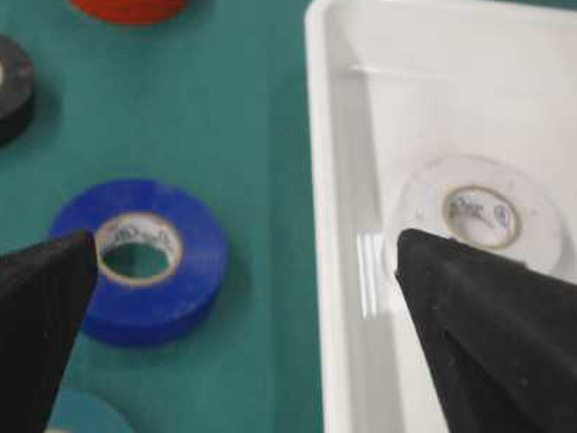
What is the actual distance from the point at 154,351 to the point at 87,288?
21.6cm

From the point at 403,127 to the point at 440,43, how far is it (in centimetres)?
5.1

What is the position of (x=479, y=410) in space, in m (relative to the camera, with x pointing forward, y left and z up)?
(0.126, -0.026, -0.026)

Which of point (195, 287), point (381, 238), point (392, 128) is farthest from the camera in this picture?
point (392, 128)

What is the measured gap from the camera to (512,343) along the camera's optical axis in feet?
0.347

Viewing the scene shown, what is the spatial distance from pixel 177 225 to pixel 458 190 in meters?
0.129

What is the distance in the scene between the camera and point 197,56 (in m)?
0.470

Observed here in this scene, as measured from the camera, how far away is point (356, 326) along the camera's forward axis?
1.267ft

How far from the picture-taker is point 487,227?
42.0cm

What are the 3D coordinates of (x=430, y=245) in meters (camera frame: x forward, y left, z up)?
(0.140, -0.021, -0.004)

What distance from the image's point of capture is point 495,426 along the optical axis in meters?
0.124

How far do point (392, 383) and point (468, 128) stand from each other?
0.158 m

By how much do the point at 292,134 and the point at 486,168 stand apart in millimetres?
93

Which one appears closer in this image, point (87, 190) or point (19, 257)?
point (19, 257)

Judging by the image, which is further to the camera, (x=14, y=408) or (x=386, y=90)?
(x=386, y=90)

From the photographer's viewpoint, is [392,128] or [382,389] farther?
[392,128]

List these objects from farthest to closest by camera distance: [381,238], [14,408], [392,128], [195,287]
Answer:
1. [392,128]
2. [381,238]
3. [195,287]
4. [14,408]

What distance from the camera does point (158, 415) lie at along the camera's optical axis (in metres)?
0.347

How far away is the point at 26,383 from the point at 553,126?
407mm

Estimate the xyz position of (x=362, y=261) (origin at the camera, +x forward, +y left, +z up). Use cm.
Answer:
(40.8, -3.3, -2.0)

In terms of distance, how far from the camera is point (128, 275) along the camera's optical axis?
38.3cm

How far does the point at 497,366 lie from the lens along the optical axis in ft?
0.364

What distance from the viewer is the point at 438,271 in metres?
0.135
